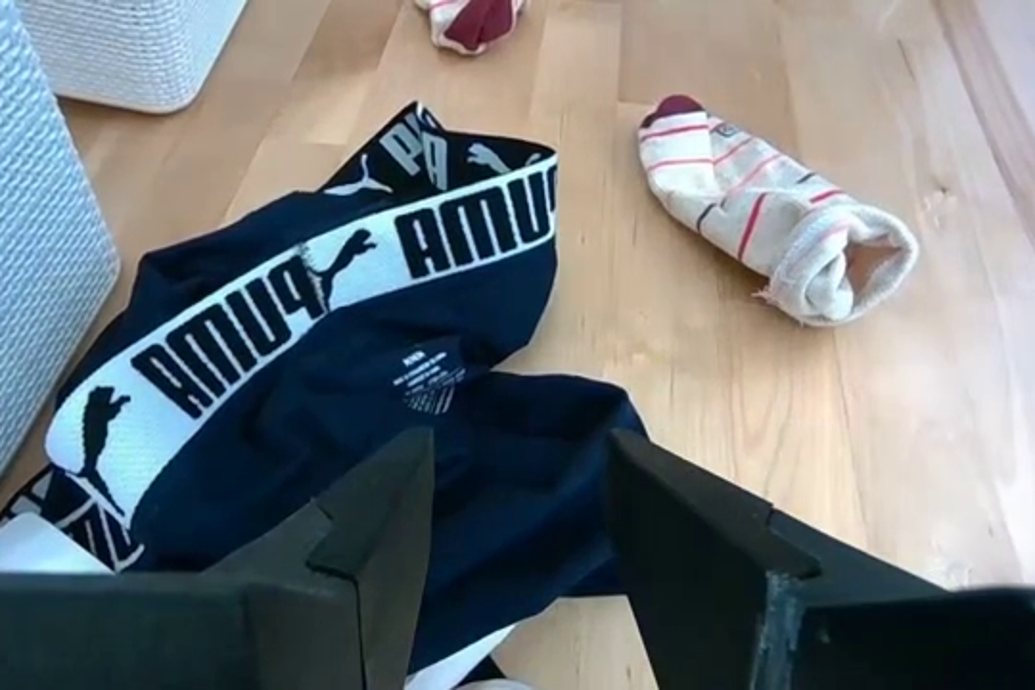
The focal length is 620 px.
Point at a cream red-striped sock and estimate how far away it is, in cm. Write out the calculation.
Position in the image: (775, 202)
Endpoints: (638, 147), (890, 293)
Size in pixels = sqrt((890 - 638)**2 + (293 - 147)**2) = 291 px
Real size ~ 12.6 cm
Depth = focal length * real size / size in pixels = 620 * 12.6 / 291 = 26.8 cm
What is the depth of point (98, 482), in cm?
15.1
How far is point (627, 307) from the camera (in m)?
0.27
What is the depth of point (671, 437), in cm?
23.5
